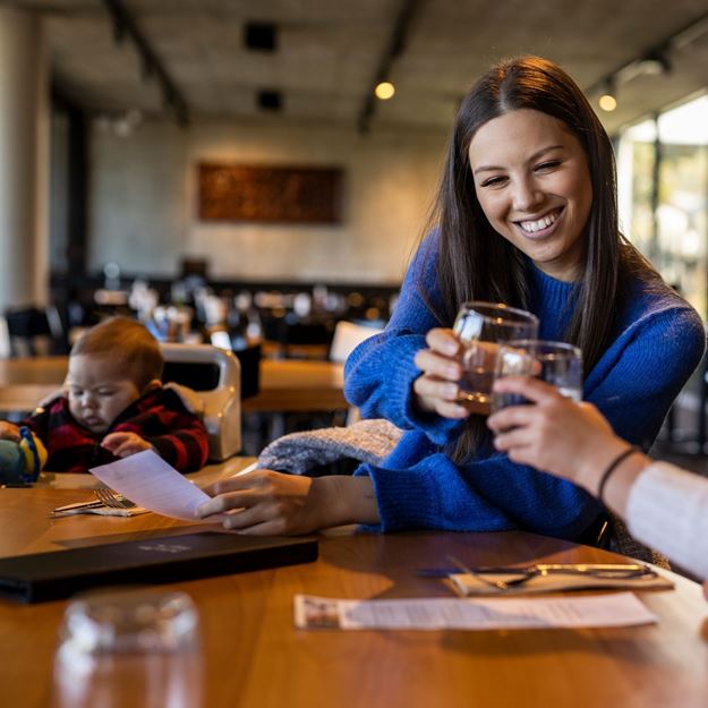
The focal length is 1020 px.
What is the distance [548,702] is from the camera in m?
0.87

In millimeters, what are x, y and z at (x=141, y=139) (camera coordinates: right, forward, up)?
(-3331, 15922, 3349)

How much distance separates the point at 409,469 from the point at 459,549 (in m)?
0.19

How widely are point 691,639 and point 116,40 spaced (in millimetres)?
9731

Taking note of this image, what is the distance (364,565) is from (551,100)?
0.79 m

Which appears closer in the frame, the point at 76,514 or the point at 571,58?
the point at 76,514

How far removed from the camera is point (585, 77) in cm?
1134

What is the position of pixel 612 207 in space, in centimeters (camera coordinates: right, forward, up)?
(42, 164, 24)

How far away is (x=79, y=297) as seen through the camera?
9984 mm

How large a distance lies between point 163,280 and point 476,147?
552 inches

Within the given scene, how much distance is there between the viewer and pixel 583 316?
1.62 m

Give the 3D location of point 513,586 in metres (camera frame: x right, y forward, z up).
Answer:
(0.18, 1.17, -0.27)

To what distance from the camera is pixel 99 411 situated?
7.84 ft

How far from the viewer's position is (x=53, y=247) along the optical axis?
53.5 ft

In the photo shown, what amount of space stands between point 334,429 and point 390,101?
12.4 m

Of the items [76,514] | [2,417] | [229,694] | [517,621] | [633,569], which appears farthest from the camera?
[2,417]

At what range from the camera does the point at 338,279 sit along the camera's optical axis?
1622 cm

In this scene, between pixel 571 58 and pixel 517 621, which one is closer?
pixel 517 621

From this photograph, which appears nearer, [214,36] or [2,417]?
[2,417]

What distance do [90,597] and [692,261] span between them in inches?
461

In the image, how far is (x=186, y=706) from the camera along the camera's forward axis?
0.51m

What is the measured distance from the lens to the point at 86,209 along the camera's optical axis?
628 inches

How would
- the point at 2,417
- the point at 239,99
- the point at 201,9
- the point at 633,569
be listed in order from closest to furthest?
1. the point at 633,569
2. the point at 2,417
3. the point at 201,9
4. the point at 239,99
